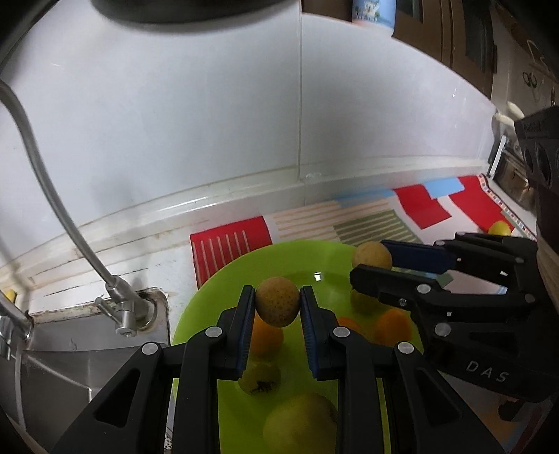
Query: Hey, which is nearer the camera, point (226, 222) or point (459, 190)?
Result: point (226, 222)
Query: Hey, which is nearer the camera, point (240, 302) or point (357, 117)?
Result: point (240, 302)
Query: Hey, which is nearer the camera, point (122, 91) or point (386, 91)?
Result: point (122, 91)
